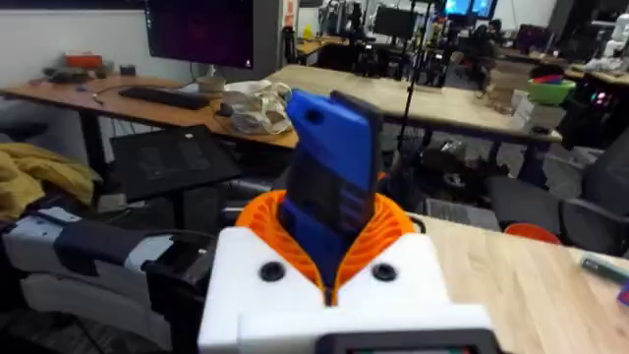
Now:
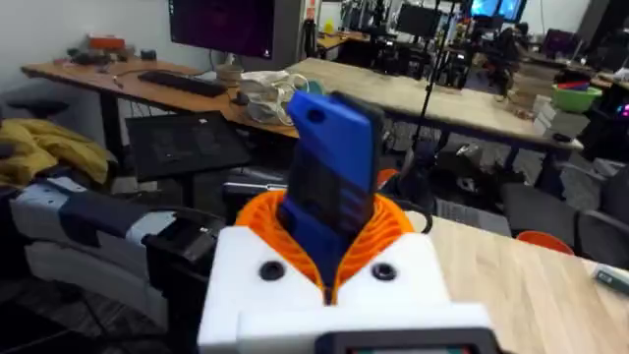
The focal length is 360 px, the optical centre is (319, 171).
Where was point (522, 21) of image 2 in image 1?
[495, 17]
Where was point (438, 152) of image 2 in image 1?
[423, 151]
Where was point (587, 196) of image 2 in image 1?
[569, 183]
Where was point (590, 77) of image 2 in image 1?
[563, 69]
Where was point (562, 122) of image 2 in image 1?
[540, 115]
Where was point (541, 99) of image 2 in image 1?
[518, 94]
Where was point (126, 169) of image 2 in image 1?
[110, 185]
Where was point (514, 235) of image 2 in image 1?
[502, 229]
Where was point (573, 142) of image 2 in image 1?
[552, 133]
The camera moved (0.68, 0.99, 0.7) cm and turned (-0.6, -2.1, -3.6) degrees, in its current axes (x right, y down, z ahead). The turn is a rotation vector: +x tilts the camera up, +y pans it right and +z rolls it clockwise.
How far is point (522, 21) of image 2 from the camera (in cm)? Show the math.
Match in image 1: (495, 17)
Lens distortion: small
Without the rotation = (495, 17) rotated by (0.6, 2.1, 3.6) degrees = (522, 22)
Disparity in y = 22 − 21 = 1 px, too small to triangulate
Depth by eye ≈ 528.1 cm
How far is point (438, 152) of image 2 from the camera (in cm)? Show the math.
Match in image 1: (423, 151)
Lens distortion: small
Without the rotation = (423, 151) rotated by (0.6, 2.1, 3.6) degrees = (439, 154)
Disparity in y = 154 − 152 = 2 px, too small to triangulate
Depth by eye ≈ 293.1 cm
